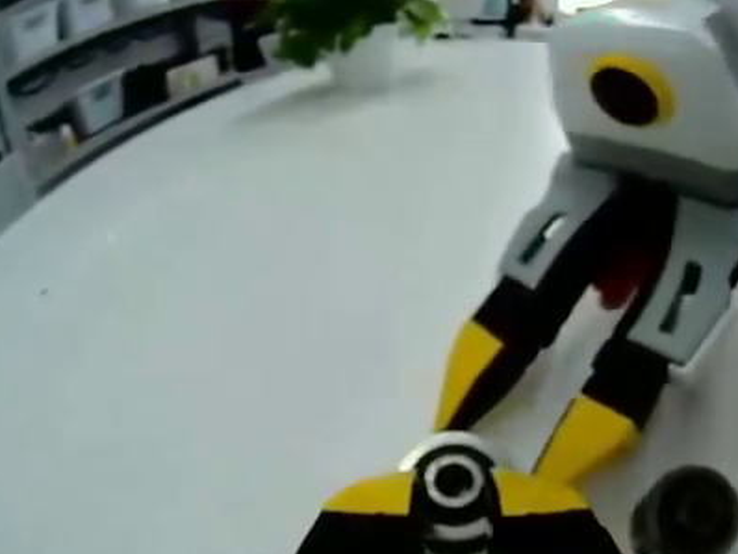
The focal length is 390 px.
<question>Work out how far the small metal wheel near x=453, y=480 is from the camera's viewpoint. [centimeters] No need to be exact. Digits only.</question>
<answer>12</answer>
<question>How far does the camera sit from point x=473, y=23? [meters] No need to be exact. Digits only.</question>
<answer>1.56</answer>
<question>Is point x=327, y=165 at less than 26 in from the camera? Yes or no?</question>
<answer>Yes</answer>
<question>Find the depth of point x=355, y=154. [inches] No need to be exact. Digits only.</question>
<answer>16</answer>
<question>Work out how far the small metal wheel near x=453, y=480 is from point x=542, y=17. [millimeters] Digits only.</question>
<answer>4687</answer>
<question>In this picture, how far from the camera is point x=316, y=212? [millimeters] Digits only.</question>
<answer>321</answer>
